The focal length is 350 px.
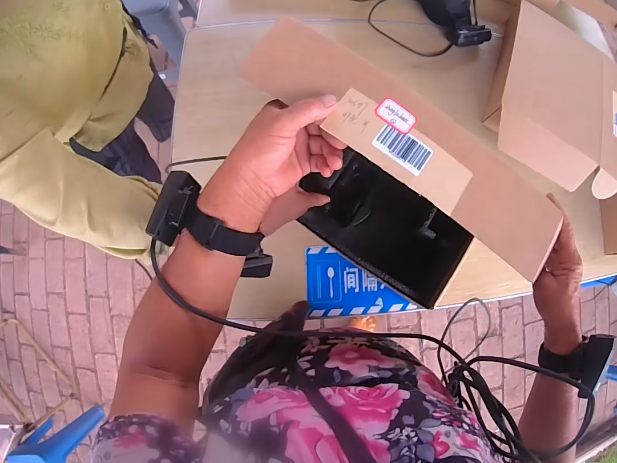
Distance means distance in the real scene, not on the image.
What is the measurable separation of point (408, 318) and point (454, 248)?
34.43 inches

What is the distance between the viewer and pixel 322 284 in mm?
593

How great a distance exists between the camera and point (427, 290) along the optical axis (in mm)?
517

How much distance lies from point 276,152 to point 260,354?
24.7 centimetres

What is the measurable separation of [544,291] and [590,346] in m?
0.085

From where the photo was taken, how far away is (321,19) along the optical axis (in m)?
0.661

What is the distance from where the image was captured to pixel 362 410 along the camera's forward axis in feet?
0.871

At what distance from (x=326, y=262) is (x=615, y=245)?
25.43 inches

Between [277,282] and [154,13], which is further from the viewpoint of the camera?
[154,13]

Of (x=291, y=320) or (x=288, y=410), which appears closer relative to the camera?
(x=288, y=410)

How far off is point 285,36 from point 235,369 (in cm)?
38.7

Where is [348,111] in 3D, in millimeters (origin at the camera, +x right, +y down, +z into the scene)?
(36, -109, 307)

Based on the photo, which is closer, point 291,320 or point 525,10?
point 291,320

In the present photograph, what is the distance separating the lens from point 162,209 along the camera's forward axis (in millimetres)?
307

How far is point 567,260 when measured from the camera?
311 millimetres

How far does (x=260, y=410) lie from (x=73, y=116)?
1.587 ft

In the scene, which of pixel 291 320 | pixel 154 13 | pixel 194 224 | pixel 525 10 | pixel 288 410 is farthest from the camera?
pixel 154 13

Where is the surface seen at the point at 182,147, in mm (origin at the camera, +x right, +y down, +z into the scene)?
(-234, -151, 609)

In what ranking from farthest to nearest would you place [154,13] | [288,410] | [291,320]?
[154,13], [291,320], [288,410]

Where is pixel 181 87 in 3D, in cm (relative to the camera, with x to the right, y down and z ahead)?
(-25.5, -28.1, 62.7)

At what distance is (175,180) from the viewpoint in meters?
0.317

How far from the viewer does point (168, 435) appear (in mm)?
219

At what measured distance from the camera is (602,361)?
0.828ft
